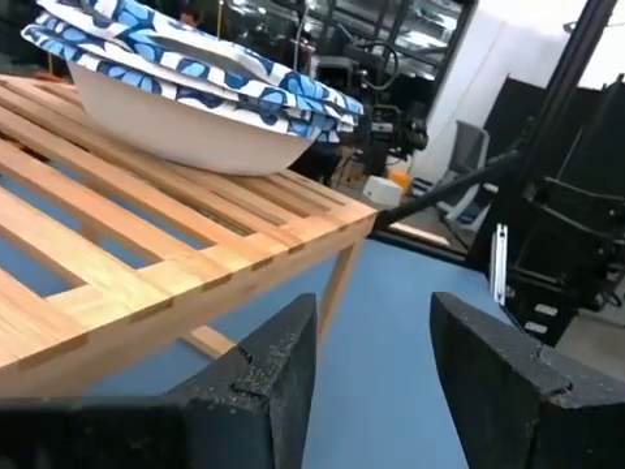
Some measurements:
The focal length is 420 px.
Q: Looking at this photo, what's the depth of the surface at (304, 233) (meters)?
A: Approx. 0.209 m.
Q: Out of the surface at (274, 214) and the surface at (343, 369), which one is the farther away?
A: The surface at (343, 369).
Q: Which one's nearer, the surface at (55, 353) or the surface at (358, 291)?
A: The surface at (55, 353).
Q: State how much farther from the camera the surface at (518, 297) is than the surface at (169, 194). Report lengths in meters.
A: Approx. 0.630 m.
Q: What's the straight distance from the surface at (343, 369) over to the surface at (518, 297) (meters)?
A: Approx. 0.584 m.
